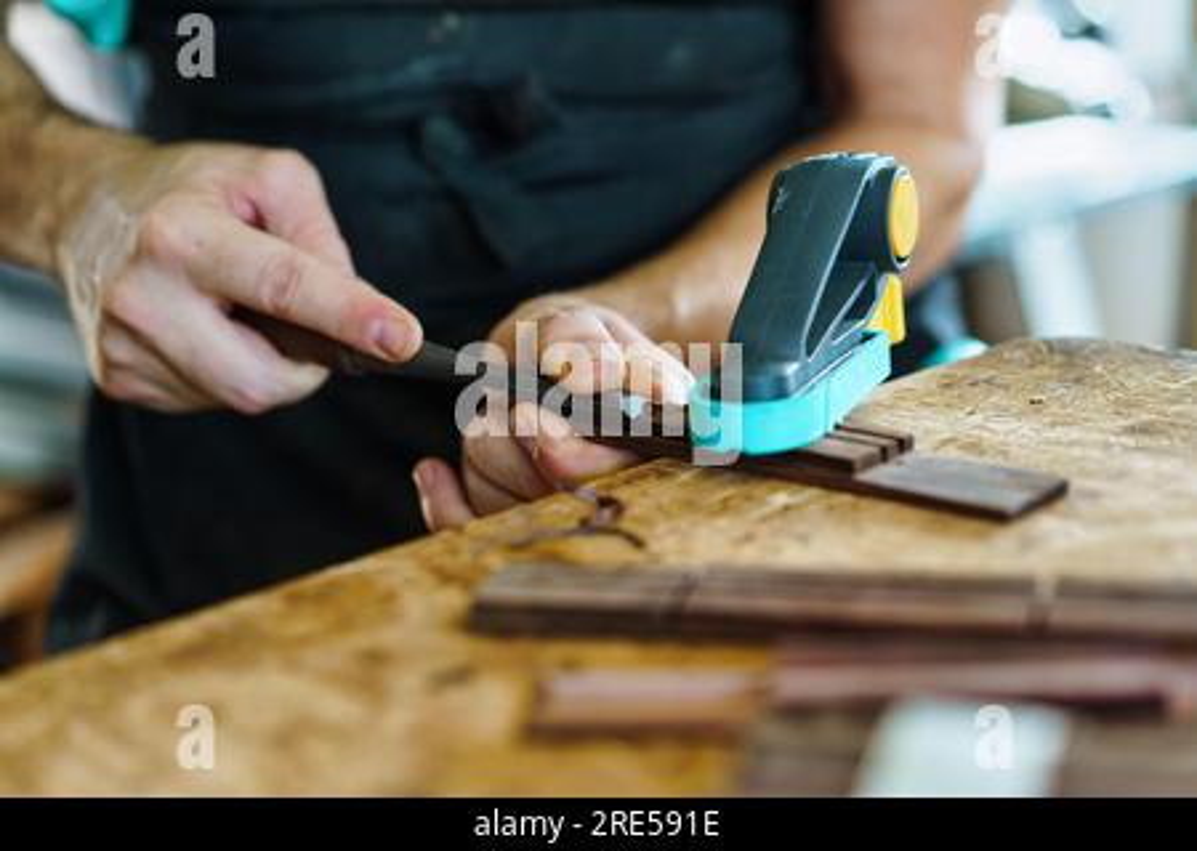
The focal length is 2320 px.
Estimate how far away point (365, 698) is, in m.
0.853
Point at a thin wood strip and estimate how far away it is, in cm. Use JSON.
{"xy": [889, 477], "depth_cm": 99.5}
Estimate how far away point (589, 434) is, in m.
1.077
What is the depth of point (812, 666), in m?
0.848
